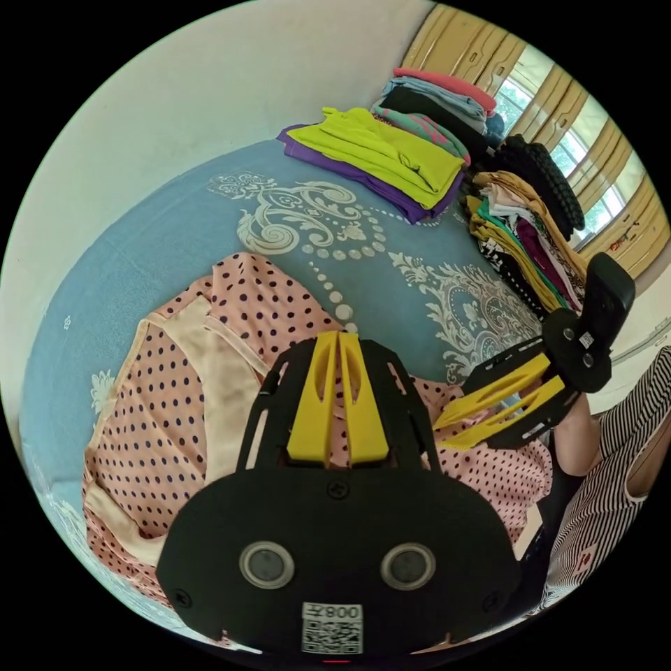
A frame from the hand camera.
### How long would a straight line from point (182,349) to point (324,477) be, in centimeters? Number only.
22.2

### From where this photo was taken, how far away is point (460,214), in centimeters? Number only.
47.1

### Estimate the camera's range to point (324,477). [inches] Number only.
2.0

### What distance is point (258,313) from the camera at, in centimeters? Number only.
20.7

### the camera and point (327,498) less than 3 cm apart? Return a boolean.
false

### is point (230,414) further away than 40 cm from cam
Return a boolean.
false

